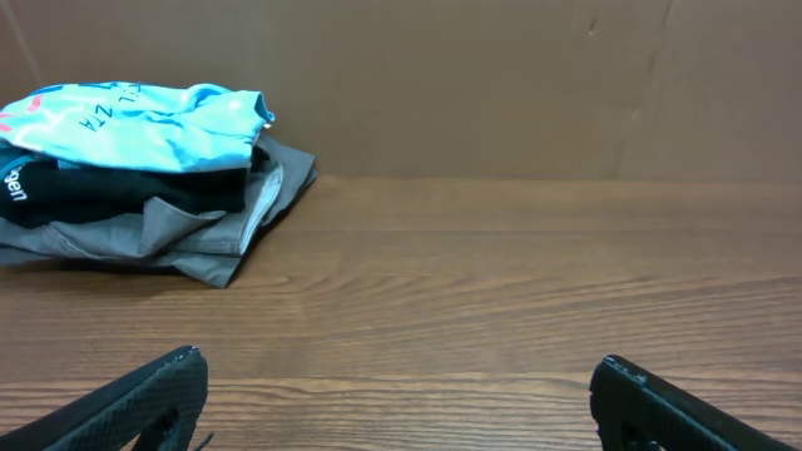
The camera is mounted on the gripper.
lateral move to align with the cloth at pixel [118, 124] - 26 cm left.
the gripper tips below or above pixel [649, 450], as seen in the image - Above.
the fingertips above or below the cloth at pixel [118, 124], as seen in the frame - Below.
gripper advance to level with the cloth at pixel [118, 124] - 30 cm.
